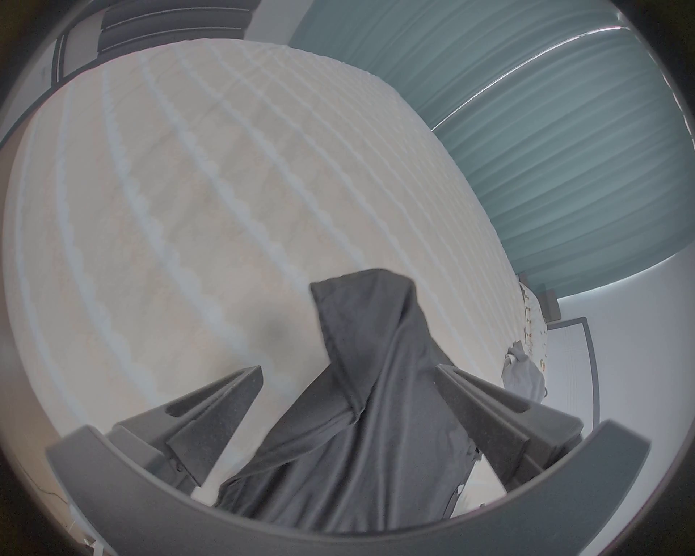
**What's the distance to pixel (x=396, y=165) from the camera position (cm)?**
About 36.2 cm.

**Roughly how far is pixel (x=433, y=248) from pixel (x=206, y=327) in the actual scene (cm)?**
Approximately 35.6 cm.

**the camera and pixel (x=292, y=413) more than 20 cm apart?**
no

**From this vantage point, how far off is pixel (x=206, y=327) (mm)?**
Roughly 119 mm.

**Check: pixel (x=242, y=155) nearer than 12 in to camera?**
yes

